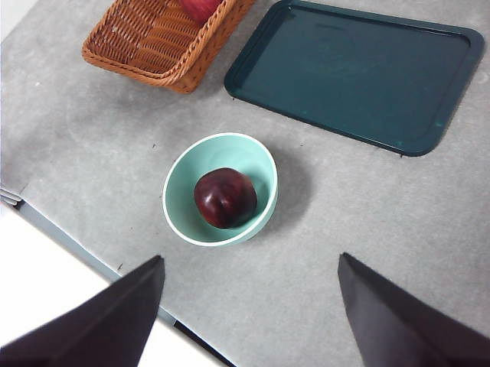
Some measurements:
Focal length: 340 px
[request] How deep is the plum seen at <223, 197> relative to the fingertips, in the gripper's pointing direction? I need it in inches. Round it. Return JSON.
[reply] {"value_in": 8}
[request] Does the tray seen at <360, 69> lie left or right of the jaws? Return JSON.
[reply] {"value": "right"}
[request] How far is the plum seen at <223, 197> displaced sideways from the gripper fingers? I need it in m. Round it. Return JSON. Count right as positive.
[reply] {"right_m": -0.03}
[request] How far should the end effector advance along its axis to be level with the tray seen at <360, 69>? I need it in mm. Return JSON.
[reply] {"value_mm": 315}
